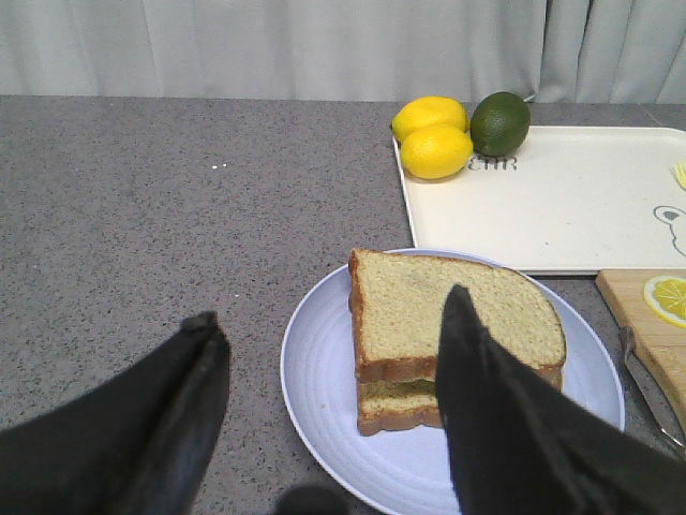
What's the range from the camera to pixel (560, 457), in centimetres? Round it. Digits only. 7
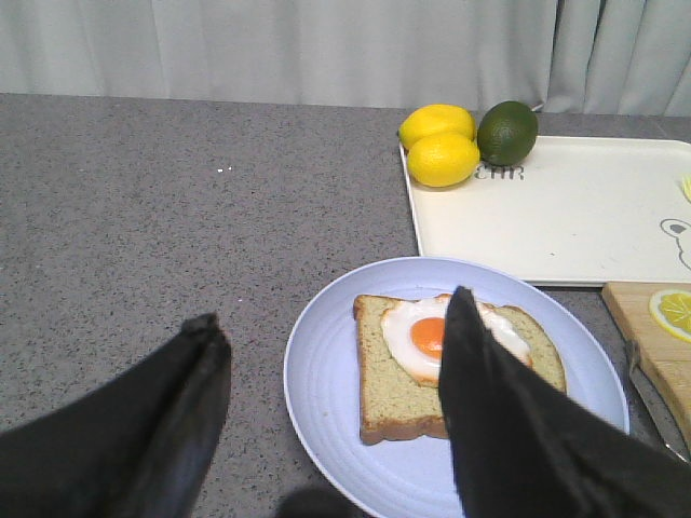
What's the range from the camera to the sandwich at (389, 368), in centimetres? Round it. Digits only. 36
